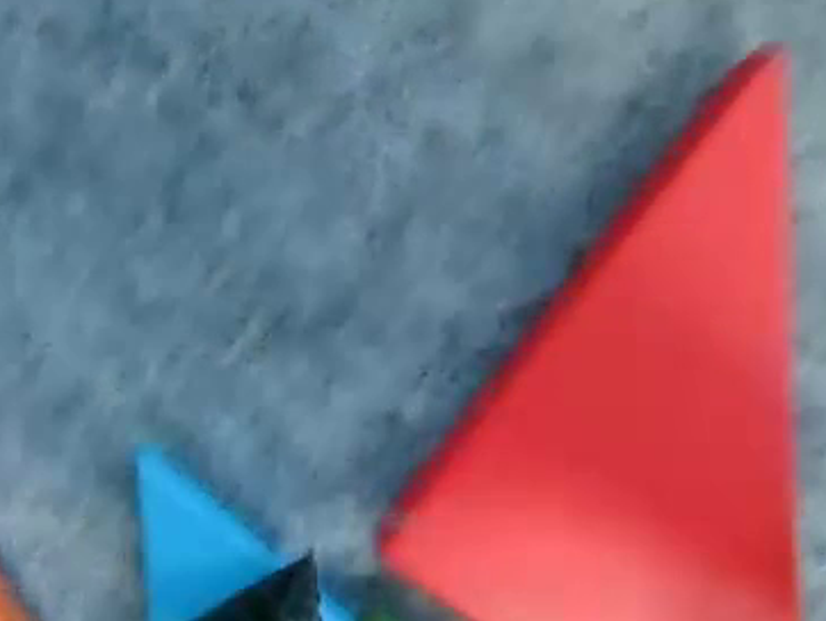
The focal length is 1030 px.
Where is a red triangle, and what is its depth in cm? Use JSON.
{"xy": [601, 517], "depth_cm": 11.4}
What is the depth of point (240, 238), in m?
0.115
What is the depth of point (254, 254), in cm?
11.5
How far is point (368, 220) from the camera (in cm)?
11.5
